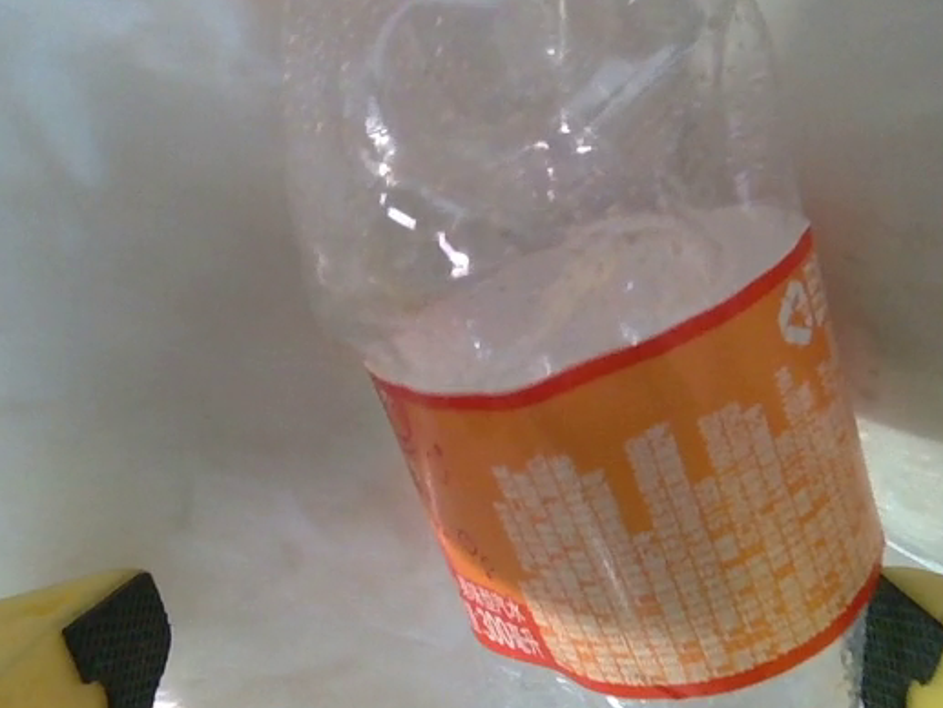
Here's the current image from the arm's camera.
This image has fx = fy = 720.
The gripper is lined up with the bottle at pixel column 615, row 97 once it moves 1 centimetre right and 6 centimetres up.
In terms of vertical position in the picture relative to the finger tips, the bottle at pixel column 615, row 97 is further up.
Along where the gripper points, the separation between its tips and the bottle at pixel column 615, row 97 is 3 centimetres.
